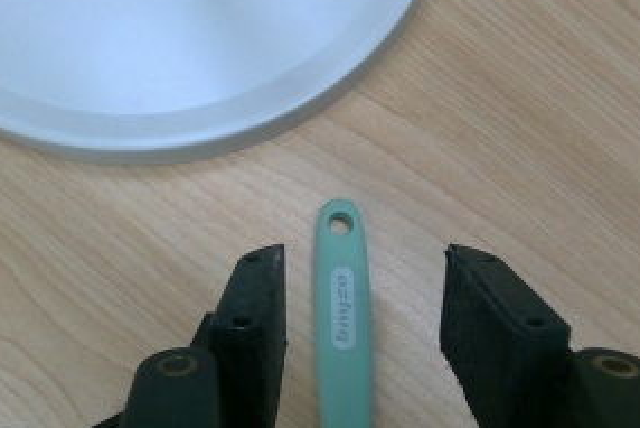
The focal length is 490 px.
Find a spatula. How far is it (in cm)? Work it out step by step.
Location: (345, 355)
Edge pixels: (316, 360), (372, 360)
Size in the image = 372 - 316 = 56 px
Physical size ≈ 1.7 cm
Depth = focal length × physical size / size in the image = 490 × 1.7 / 56 = 14.9 cm
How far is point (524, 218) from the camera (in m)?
0.161
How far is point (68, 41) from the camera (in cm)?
15.6
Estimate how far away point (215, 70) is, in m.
0.156
